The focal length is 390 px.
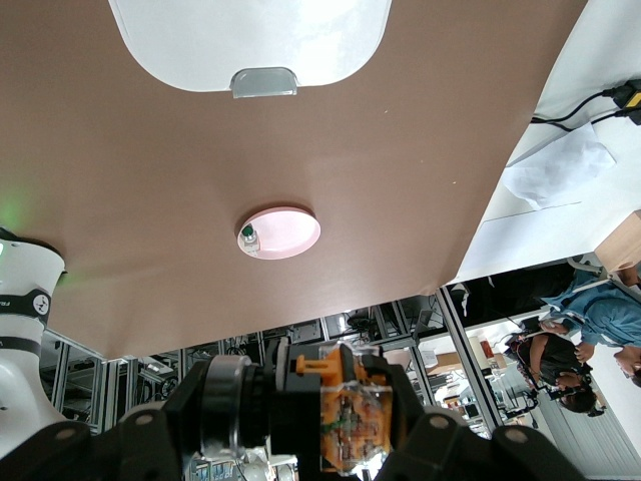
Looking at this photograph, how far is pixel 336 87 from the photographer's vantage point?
58.7cm

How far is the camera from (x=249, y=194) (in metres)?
0.750

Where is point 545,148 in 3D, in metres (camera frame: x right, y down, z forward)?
(0.477, -0.207, 0.829)

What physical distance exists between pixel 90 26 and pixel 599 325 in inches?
98.10

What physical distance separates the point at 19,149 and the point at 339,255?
689 mm

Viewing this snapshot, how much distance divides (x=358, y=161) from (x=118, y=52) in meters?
0.420

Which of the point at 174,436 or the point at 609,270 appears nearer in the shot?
the point at 174,436

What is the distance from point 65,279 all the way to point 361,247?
0.686 metres

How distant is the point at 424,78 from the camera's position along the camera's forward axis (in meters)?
0.609

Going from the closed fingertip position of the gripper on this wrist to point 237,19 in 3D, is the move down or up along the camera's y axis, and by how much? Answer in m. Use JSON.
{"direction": "up", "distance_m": 0.255}

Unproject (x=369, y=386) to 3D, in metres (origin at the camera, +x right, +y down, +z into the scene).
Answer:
(0.015, 0.047, 0.127)

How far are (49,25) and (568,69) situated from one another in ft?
2.535

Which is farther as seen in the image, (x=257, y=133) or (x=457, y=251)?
(x=457, y=251)

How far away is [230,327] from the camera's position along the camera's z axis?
1262mm

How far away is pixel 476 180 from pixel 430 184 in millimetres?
114

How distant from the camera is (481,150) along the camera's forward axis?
788 mm

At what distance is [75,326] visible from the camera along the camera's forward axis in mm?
1029

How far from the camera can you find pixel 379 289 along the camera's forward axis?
1.264 m

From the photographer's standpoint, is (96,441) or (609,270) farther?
(609,270)

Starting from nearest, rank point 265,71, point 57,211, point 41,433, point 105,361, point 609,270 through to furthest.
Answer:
1. point 41,433
2. point 265,71
3. point 57,211
4. point 105,361
5. point 609,270

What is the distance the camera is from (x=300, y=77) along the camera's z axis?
0.387 metres

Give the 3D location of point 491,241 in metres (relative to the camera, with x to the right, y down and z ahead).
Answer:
(0.506, -0.011, 1.169)

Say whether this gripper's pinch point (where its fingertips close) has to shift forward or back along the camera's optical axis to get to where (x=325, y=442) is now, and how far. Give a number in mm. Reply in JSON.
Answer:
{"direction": "back", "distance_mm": 37}

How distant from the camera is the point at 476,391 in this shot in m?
1.267

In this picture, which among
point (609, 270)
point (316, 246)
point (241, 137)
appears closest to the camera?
point (241, 137)

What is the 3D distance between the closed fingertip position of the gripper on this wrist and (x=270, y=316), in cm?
112.3

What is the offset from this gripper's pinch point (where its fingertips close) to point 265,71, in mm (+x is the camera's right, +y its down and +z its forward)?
(-45, -229, 209)
